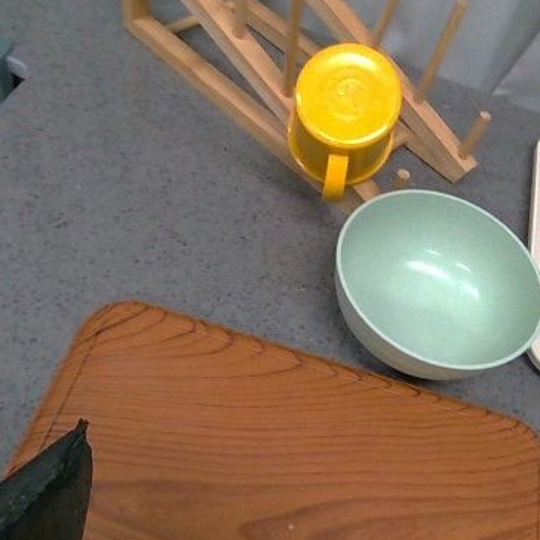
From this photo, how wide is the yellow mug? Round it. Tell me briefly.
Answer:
About 0.06 m.
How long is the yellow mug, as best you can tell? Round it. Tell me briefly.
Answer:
It's about 0.09 m long.
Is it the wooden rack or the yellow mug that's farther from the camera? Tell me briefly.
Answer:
I'd go with the wooden rack.
